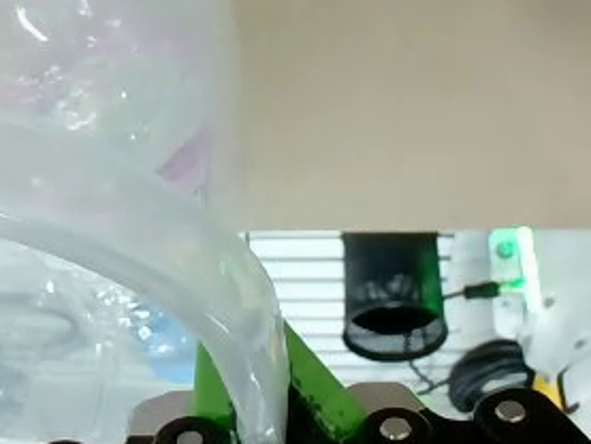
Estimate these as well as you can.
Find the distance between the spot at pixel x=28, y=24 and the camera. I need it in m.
0.264m.
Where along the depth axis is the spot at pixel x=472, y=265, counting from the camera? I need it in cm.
60.4cm.
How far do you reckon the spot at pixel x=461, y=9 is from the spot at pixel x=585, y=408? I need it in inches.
11.6in.
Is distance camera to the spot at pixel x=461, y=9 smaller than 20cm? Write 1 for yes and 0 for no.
0
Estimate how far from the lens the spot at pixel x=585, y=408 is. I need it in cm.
47.5cm.
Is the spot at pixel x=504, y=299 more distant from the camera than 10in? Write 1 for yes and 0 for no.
1
